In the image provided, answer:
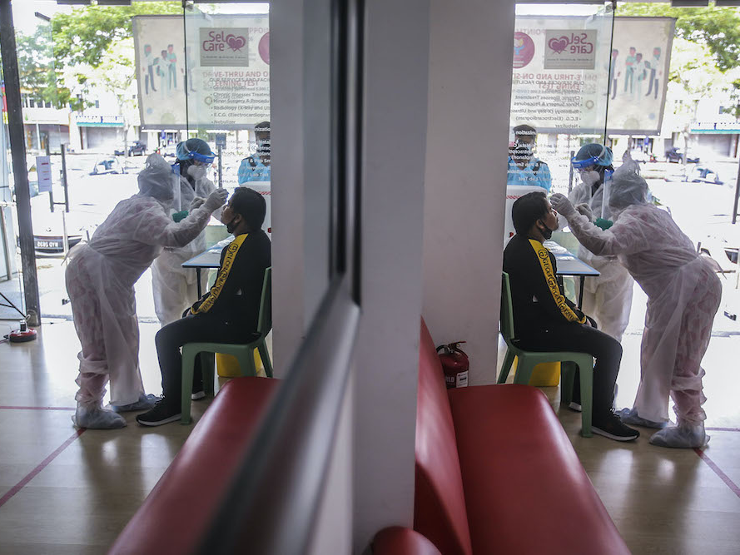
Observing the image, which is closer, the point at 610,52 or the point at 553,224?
the point at 553,224

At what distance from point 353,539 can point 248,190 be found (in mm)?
2248

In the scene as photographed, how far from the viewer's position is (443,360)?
306 centimetres

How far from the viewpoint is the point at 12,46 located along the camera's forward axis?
4.61 m

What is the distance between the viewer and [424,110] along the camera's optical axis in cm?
138

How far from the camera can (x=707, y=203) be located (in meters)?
8.26

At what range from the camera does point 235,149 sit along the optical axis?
4.89 m

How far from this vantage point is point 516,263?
3.32 meters

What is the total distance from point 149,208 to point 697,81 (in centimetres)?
733

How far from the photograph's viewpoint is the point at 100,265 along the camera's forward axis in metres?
3.03

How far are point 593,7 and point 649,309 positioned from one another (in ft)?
8.78

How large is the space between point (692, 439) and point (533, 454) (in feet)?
5.17

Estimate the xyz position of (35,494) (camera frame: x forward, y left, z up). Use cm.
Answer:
(204, 105, -68)

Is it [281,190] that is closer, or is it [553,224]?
[281,190]

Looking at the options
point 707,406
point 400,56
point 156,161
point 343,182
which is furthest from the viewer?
point 707,406

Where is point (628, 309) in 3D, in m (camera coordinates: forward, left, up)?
(4.41, -1.74, -0.21)

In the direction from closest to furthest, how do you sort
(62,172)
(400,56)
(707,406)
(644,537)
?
(400,56) < (644,537) < (707,406) < (62,172)

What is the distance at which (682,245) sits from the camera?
3.27 meters

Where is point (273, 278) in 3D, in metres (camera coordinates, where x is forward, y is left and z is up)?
(2.85, 0.42, 0.00)

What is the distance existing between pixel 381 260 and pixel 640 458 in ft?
7.40

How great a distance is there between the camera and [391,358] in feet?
4.74

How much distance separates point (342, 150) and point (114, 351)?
7.92 ft

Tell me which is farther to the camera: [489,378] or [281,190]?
[489,378]
